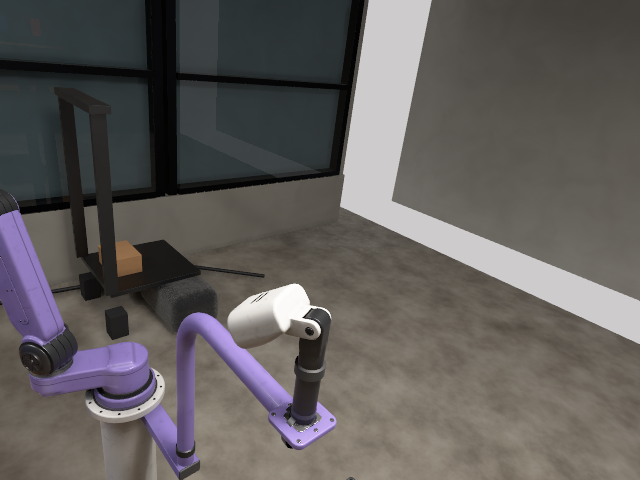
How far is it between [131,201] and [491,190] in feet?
12.217

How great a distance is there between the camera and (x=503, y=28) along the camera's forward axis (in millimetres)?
4422

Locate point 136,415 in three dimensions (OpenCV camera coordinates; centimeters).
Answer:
(-39.2, 37.5, 91.8)

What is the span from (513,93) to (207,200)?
10.831 feet

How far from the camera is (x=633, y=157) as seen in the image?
12.541 feet

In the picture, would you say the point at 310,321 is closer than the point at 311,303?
Yes

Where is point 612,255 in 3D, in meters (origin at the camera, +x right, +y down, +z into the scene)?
(2.780, 0.147, 4.083)

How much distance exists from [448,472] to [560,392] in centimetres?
109.4

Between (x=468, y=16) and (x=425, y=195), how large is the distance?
204.9cm

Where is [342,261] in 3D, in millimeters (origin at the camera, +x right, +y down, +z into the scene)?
(208, 199, 3972)

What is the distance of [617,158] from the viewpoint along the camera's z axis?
3.911 meters

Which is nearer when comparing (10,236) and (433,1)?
(10,236)

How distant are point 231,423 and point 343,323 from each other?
1.146m

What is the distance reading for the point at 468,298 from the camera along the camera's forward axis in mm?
3621

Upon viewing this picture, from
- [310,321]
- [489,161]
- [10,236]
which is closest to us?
[310,321]

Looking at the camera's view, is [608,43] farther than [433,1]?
No

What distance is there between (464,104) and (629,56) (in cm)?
156.0

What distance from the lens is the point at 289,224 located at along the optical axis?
14.457ft

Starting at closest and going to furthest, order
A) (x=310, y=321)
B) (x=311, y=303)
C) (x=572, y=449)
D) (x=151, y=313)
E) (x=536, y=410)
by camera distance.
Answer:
(x=310, y=321) < (x=572, y=449) < (x=536, y=410) < (x=151, y=313) < (x=311, y=303)

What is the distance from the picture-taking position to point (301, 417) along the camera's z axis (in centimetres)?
47.7

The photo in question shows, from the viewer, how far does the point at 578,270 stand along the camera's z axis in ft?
14.196

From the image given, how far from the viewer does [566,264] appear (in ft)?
14.434

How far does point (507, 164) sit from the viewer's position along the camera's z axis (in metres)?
4.651
